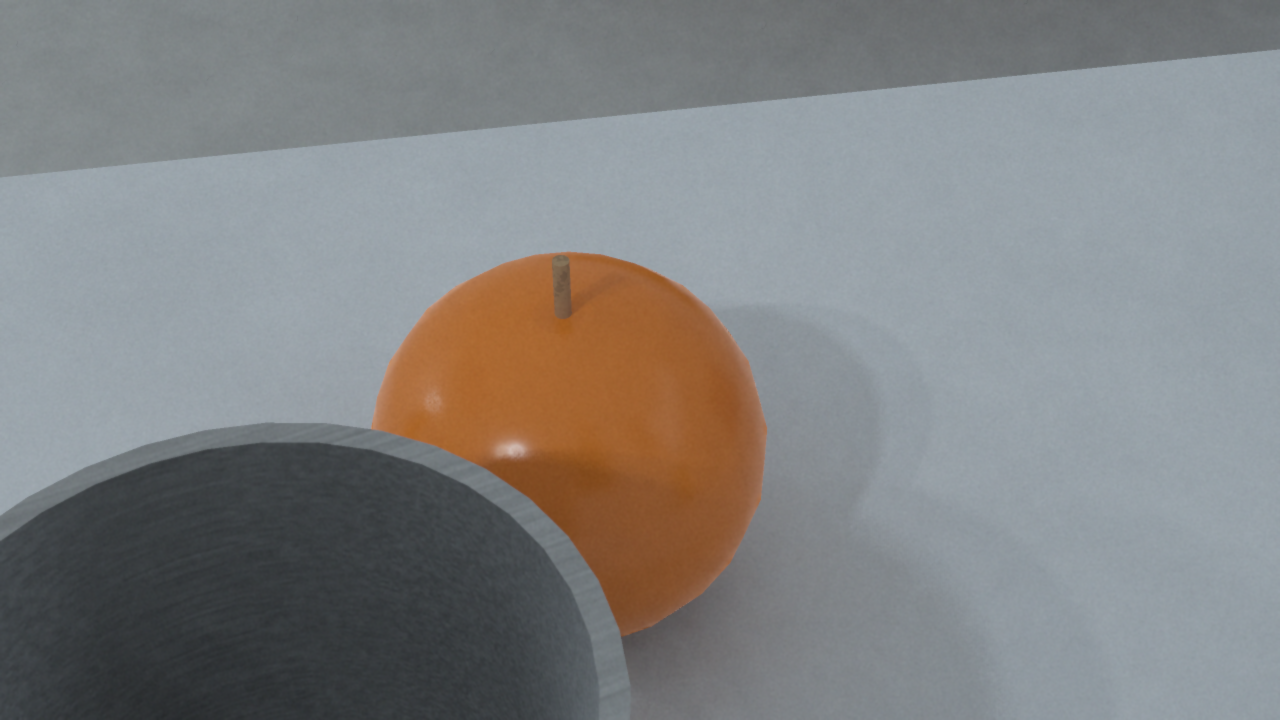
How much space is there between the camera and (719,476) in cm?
23.1

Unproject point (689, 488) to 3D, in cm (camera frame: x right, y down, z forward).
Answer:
(0.7, 1.8, 22.8)

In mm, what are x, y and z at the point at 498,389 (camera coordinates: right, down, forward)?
(-20, 4, 225)

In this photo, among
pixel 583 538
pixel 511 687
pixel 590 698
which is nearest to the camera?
pixel 590 698

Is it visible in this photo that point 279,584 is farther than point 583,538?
No

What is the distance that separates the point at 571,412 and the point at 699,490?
0.073 ft

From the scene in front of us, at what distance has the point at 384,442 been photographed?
0.581ft

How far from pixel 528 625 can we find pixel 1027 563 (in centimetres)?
12.4

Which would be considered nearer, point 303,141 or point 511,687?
point 511,687

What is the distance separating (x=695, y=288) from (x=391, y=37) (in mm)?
1238

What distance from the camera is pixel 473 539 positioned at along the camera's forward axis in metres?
0.18

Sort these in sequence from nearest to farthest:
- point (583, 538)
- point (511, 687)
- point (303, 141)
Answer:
point (511, 687)
point (583, 538)
point (303, 141)

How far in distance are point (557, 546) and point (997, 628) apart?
0.12 metres

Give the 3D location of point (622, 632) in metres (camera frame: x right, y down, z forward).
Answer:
(-0.003, 0.041, 0.241)

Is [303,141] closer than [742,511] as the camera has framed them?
No

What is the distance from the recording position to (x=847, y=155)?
1.157ft

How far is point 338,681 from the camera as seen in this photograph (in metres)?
0.20

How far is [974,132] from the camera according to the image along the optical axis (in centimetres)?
35.9

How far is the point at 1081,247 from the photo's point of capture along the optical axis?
1.084ft

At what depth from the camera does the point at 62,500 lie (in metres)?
0.17

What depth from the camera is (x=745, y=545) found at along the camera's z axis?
10.80 inches

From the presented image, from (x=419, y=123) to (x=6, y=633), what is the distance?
4.137 ft

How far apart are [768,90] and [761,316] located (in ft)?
3.77
